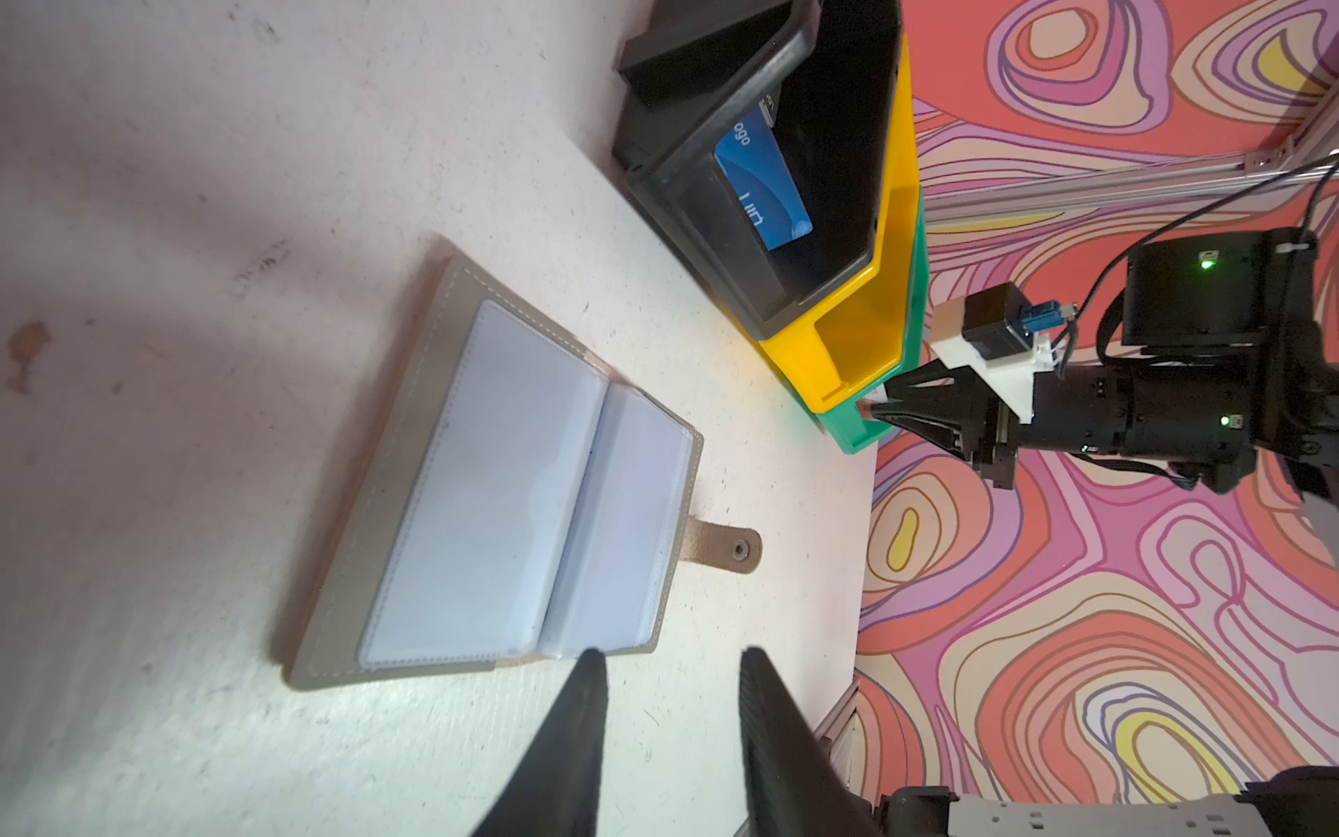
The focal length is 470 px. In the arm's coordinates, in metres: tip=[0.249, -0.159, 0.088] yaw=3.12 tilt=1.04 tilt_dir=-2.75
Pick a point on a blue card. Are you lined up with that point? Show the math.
Blue card: at (750, 158)
Spot straight below the gripper: (446, 584)
Gap right in the image ≈ 0.109 m
Gap up in the image ≈ 0.133 m
Image right, in the arm's axes = (cos(yaw), sin(yaw)) = (cos(3.12), sin(3.12)) = (-1.000, 0.022)
Image up, in the arm's axes = (-sin(yaw), cos(yaw)) = (-0.022, -1.000)
Move = gap right × image right + gap up × image up = 0.109 × (-1.000, 0.022) + 0.133 × (-0.022, -1.000) = (-0.112, -0.131) m
Target = tip + move = (0.249, -0.159) + (-0.112, -0.131) = (0.137, -0.290) m
Distance to move = √((-0.112)² + (-0.131)²) = 0.172 m
Lined up (within 0.02 m)? 0.172 ≥ 0.02, so no
